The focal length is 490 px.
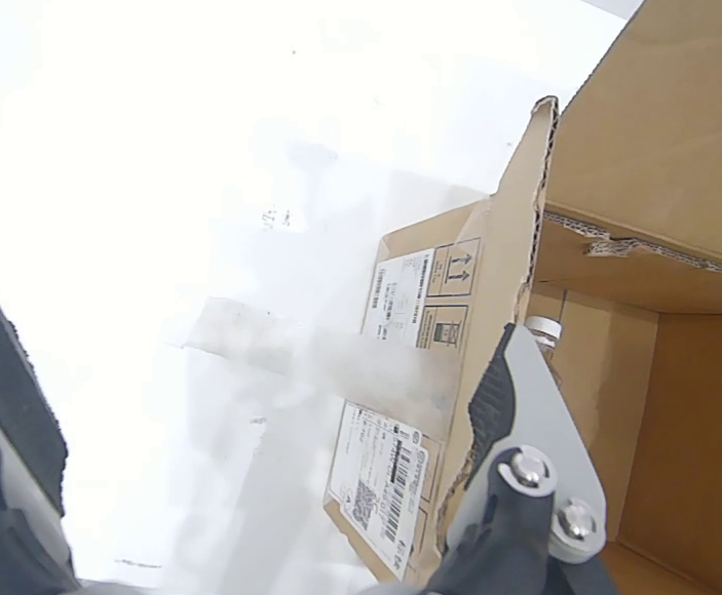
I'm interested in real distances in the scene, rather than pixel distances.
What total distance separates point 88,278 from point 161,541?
21.9 centimetres

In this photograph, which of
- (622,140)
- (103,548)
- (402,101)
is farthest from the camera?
(402,101)

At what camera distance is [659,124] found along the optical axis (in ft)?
0.85

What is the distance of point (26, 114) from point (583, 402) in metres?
0.54

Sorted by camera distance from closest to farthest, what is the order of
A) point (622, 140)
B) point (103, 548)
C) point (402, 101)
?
point (622, 140), point (103, 548), point (402, 101)

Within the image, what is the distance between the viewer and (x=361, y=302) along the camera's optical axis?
0.42m

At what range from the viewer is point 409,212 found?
17.37 inches

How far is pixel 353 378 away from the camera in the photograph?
40.8cm

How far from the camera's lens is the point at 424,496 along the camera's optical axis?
27.7cm

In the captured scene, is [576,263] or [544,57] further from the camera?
[544,57]

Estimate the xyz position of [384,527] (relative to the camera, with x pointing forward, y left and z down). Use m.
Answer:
(0.311, -0.015, 0.144)

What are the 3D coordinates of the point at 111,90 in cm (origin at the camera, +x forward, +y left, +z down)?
(35.1, 19.2, -16.4)

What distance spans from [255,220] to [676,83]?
10.70 inches

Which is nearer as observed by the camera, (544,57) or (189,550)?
(189,550)

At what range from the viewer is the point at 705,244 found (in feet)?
1.06

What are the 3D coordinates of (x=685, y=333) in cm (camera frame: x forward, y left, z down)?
(49.9, -29.1, 3.3)

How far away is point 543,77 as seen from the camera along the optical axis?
0.49 metres

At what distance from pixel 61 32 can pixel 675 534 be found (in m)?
0.66

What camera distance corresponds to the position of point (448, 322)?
0.29 metres

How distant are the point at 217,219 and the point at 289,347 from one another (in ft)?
0.39

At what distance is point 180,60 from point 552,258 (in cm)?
32.0

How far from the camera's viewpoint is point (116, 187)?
13.88 inches

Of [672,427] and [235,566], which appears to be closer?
[235,566]
